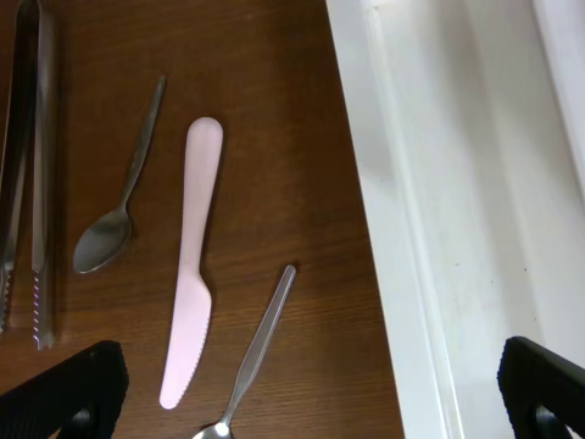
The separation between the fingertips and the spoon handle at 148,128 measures 21.7 cm.
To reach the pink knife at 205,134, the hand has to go left.
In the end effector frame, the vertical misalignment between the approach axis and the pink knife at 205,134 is 1.2 cm up.
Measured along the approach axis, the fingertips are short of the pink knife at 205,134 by 17.3 cm.
